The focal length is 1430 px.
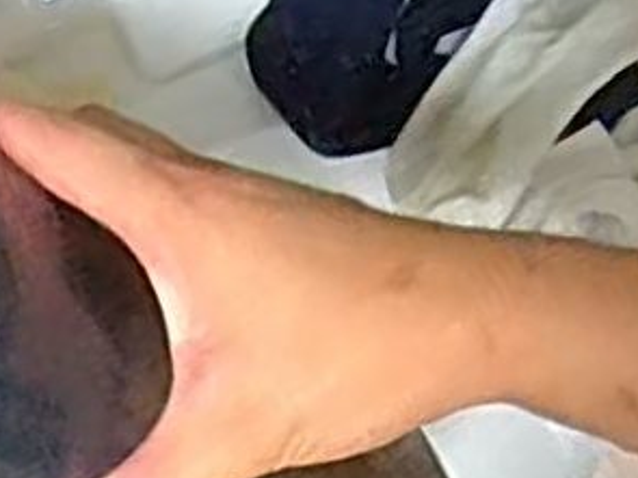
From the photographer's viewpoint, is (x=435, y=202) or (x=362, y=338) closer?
(x=362, y=338)

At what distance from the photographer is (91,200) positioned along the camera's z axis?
0.378m

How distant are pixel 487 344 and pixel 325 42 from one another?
0.412 metres

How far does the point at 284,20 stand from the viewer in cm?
74.7

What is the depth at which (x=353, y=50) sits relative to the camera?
758mm

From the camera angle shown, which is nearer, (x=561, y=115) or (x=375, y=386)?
(x=375, y=386)

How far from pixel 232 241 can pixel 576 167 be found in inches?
13.62

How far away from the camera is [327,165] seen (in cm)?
76.3

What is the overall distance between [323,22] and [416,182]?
0.104 meters

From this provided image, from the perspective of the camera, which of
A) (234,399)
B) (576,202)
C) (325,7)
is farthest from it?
(325,7)

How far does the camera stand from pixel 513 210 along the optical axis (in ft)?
2.269

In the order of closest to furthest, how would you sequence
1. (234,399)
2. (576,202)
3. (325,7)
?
1. (234,399)
2. (576,202)
3. (325,7)

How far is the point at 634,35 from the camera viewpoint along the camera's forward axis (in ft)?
2.279

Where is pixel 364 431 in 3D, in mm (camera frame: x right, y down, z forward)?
(11, 48, 363)

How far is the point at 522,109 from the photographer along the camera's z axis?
68.6cm

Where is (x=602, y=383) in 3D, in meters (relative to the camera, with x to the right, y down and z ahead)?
(0.072, 0.036, 0.366)

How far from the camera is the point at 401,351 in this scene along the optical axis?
14.35 inches

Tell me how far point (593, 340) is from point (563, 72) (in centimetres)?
33.9

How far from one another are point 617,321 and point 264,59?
41.3cm

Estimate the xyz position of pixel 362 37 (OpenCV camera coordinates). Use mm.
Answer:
(23, -107, 759)

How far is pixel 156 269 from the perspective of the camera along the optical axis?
374 millimetres

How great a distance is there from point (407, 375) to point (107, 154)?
0.098 meters

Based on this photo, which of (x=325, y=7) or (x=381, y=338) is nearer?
(x=381, y=338)
